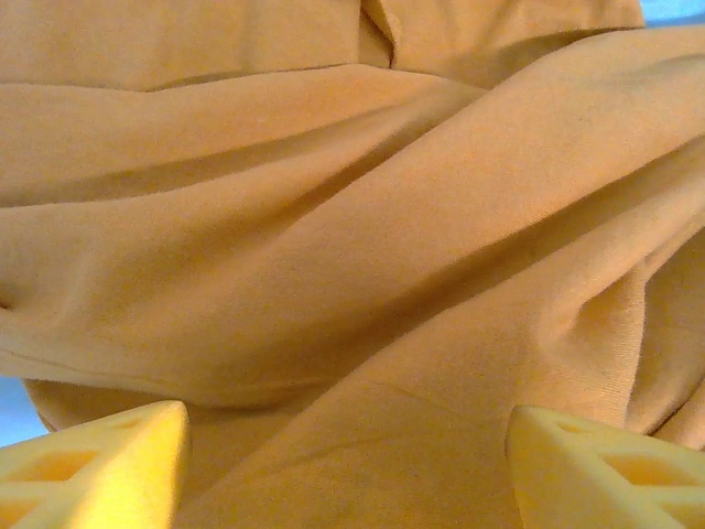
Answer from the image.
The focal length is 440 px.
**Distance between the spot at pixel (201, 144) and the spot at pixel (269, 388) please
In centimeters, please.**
About 8.8 centimeters

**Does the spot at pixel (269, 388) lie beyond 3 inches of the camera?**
Yes

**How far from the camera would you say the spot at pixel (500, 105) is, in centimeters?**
About 14.7 centimeters

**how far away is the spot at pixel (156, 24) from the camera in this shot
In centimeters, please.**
About 16.6 centimeters

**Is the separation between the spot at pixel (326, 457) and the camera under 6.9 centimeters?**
No

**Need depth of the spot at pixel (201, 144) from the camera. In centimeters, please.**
About 15.4 centimeters

